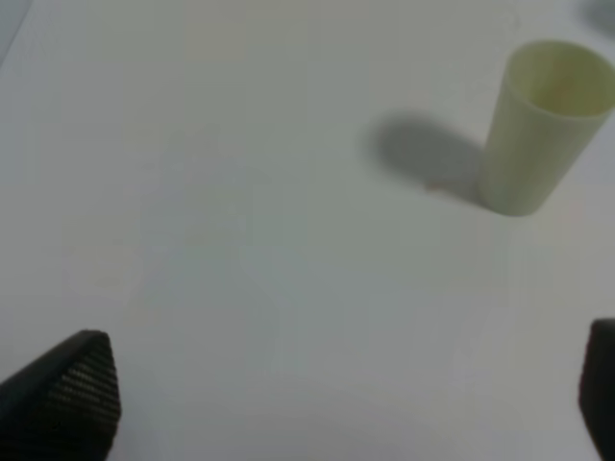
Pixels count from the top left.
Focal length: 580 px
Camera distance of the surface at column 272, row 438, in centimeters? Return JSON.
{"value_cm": 30.9}
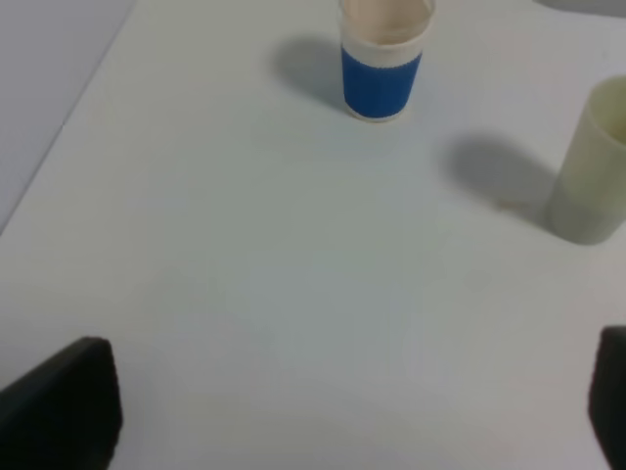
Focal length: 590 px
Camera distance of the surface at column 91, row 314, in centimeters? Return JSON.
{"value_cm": 39.7}
